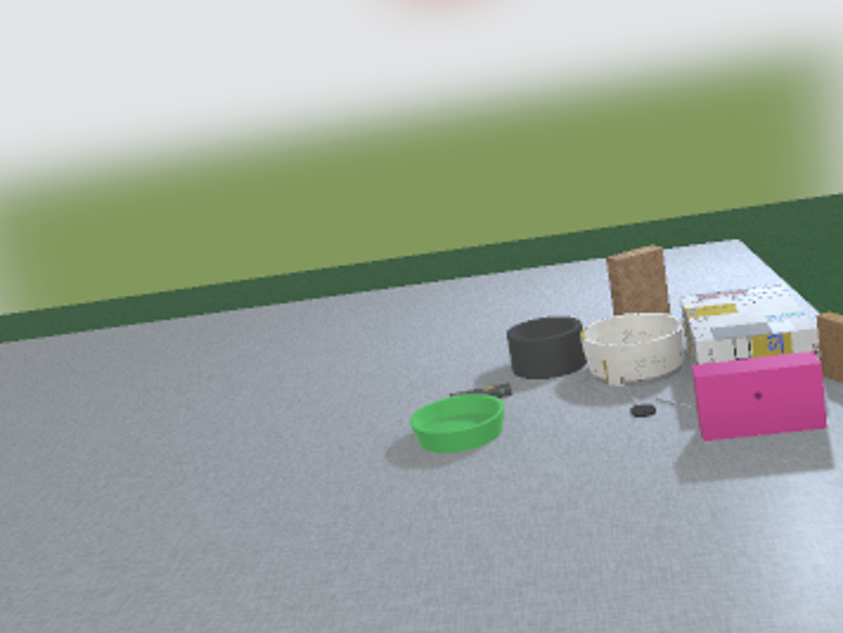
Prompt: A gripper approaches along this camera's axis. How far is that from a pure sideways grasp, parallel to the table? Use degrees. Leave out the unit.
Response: 15

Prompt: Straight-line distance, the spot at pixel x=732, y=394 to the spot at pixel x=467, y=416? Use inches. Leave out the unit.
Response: 11.5

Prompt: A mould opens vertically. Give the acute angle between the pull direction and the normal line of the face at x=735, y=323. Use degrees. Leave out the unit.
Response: 0

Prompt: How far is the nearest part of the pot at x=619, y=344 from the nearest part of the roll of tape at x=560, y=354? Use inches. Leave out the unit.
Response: 0.4

